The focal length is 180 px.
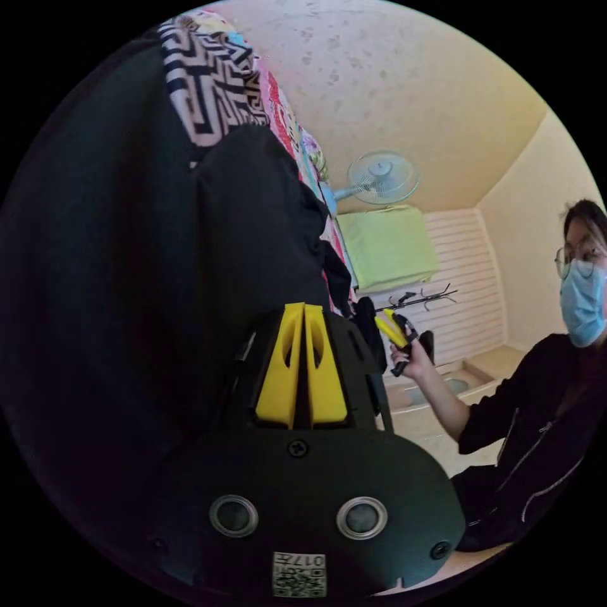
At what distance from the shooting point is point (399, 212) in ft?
6.872

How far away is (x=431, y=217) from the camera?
7.411ft

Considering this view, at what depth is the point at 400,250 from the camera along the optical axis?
2113 mm

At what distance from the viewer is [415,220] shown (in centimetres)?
207.5

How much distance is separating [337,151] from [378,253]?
4.549 ft

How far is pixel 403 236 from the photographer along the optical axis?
2.109 m

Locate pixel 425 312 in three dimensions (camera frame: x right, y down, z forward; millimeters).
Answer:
(1819, 28, 2387)

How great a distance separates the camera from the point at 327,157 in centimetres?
114.4

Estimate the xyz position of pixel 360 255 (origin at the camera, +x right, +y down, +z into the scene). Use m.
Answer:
(0.697, -0.721, 2.222)

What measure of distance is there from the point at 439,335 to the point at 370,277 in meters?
1.530

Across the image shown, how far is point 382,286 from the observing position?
2206 mm

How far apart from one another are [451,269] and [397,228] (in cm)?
116.7

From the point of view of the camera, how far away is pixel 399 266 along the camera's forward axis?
6.926 ft

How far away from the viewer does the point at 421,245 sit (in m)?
2.075

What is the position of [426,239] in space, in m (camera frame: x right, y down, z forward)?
(1.682, -0.996, 2.071)

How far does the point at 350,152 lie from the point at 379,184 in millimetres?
500
